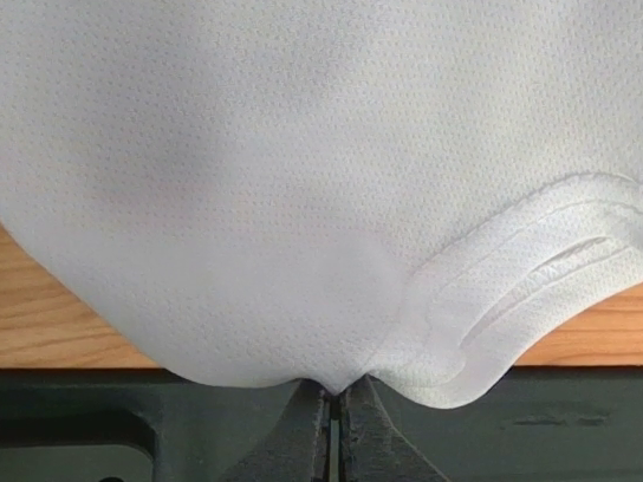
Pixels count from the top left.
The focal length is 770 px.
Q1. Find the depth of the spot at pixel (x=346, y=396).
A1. 12.3 cm

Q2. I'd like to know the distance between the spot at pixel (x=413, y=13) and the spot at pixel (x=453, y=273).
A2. 5.2 cm

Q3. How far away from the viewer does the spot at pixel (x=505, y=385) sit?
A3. 19.8 cm

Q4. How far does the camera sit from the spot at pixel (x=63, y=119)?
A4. 13.3 cm

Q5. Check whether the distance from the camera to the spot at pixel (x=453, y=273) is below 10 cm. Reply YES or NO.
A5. NO

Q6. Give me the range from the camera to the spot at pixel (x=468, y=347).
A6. 15.7 cm

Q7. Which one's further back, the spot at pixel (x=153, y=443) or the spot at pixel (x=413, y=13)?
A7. the spot at pixel (x=153, y=443)

